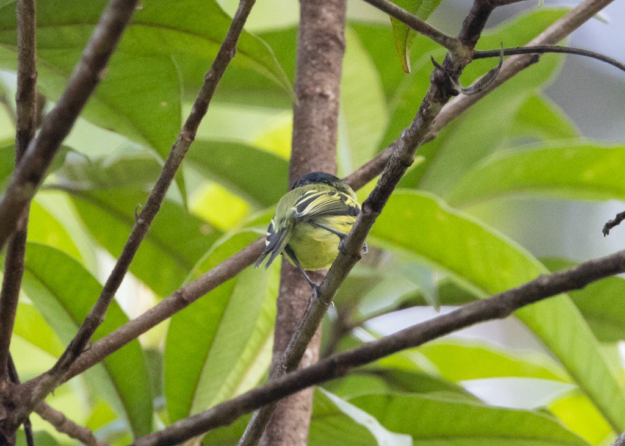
Prompt: Estimate how far from the lens the bird at <312, 223> is. Give it in inches. No need to be exact. Number only.
Response: 21

